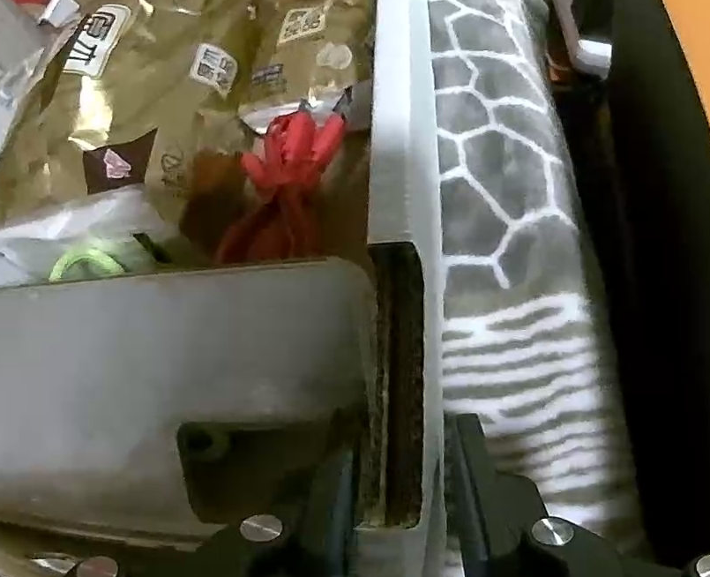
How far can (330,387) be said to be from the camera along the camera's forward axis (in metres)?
0.116

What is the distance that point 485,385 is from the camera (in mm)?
151

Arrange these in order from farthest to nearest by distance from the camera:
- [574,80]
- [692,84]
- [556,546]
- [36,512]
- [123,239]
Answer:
[574,80] → [123,239] → [36,512] → [692,84] → [556,546]

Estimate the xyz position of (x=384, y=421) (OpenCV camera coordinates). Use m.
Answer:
(0.005, 0.024, 0.096)

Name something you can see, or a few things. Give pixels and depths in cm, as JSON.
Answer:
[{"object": "white cardboard box", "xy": [149, 370], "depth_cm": 12.3}]

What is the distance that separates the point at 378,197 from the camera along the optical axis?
107 millimetres

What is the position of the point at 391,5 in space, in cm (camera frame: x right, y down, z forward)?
(0.8, -7.5, 12.9)

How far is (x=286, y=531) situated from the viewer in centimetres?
7.6

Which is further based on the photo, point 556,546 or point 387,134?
point 387,134

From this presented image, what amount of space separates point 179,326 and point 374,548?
0.220 ft

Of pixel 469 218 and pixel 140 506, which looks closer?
pixel 140 506

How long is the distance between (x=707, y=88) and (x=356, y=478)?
12.9 centimetres

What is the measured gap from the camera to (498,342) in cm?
15.4

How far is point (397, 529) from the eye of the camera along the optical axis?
8.5cm

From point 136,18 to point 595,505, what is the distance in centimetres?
22.3

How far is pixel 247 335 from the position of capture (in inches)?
4.69

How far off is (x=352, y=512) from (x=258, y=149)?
0.138 metres

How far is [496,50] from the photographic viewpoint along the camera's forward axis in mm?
197
